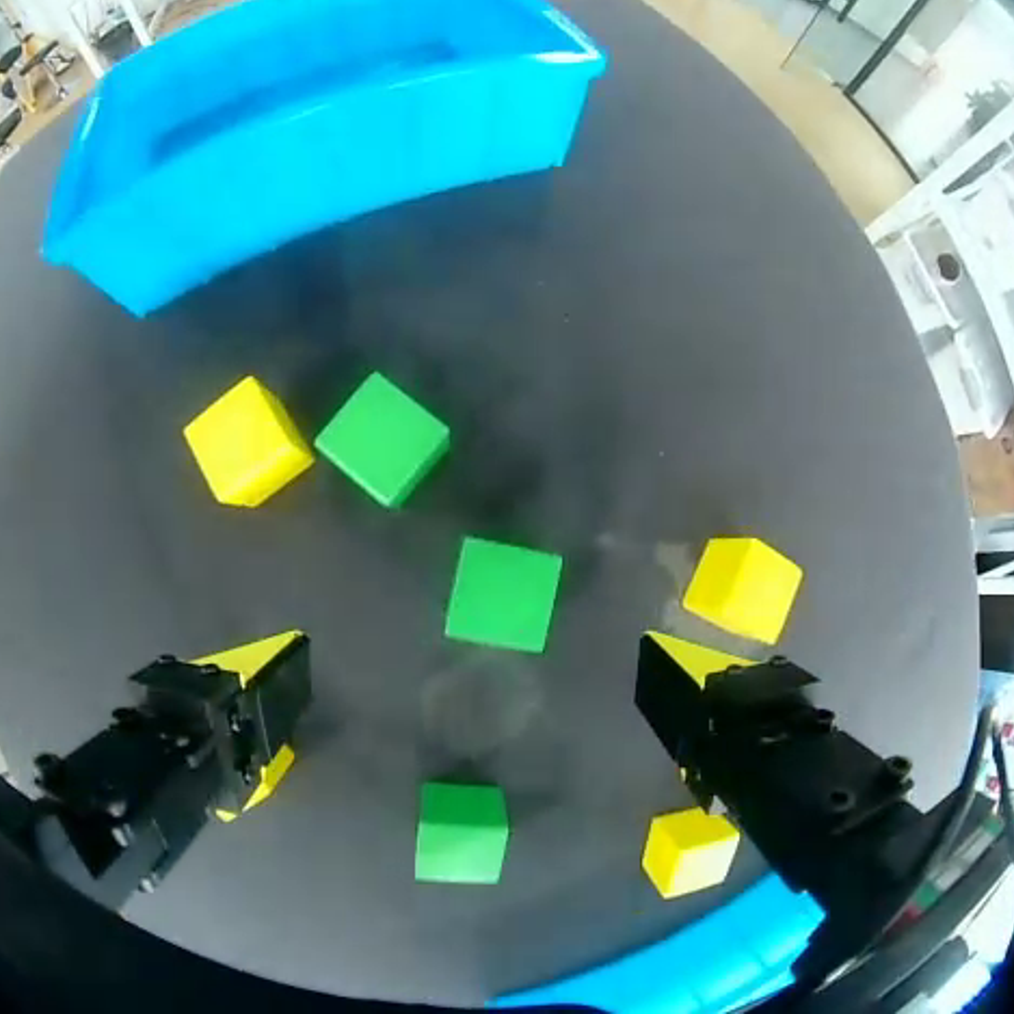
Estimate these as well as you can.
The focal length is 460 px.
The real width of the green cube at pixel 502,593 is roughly 1.1 inches.
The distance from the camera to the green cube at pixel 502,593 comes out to 4.9 inches.
